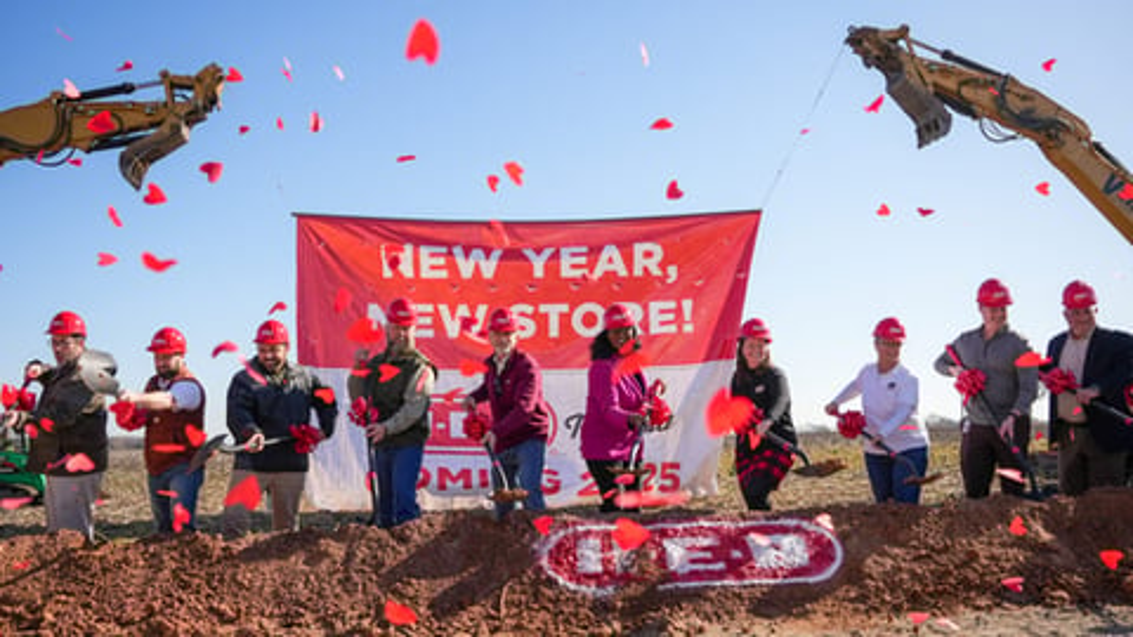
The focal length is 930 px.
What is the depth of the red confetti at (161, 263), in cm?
691.8
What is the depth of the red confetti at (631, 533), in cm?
491.8
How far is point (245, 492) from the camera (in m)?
5.55
